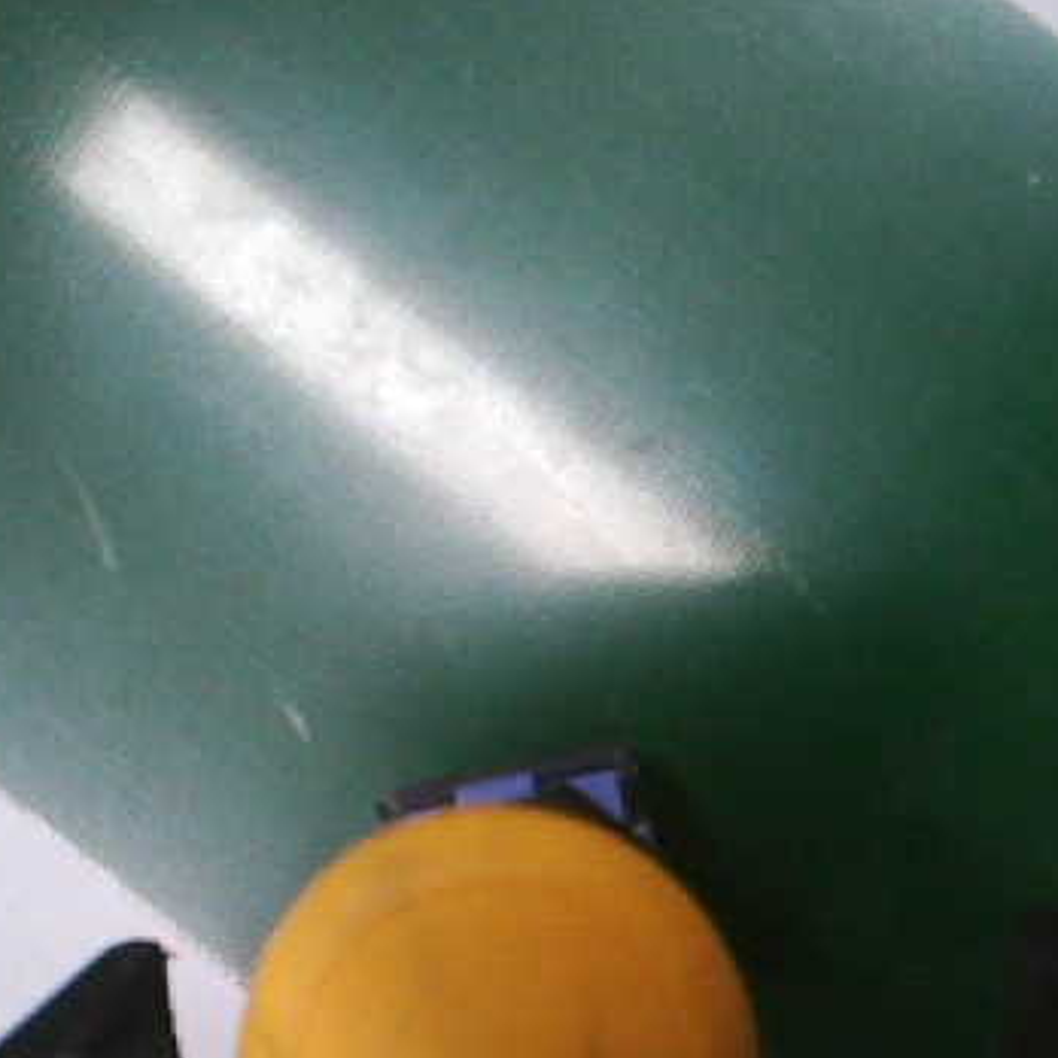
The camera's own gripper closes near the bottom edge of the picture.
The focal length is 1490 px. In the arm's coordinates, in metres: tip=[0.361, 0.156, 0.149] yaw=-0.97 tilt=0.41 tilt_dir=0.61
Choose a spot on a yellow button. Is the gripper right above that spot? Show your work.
Yellow button: at (500, 1056)
Going straight down, the gripper lands at: (618, 1044)
Error right in the image ≈ -0.007 m
Error up in the image ≈ 0.005 m
Image right, in the arm's axes = (cos(yaw), sin(yaw)) = (cos(-0.97), sin(-0.97)) = (0.565, -0.825)
Image up, in the arm's axes = (-sin(yaw), cos(yaw)) = (0.825, 0.565)
Move = error right × image right + error up × image up = -0.007 × (0.565, -0.825) + 0.005 × (0.825, 0.565) = (0.000, 0.009) m
New position = tip + move = (0.361, 0.156) + (0.000, 0.009) = (0.361, 0.165) m
Length of the move = √(0.000² + 0.009²) = 0.009 m
Lined up (within 0.02 m)? 0.009 < 0.02, so yes
